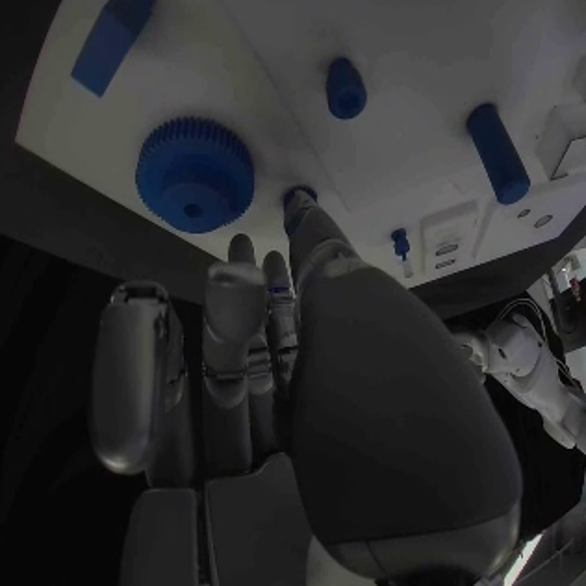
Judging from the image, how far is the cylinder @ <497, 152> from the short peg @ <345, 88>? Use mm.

68

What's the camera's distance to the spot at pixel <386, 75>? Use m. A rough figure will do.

0.08

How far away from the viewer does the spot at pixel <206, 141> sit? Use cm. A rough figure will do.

10

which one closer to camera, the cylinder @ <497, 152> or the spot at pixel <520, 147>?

cylinder @ <497, 152>

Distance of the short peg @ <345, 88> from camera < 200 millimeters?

yes

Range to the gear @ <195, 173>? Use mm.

103

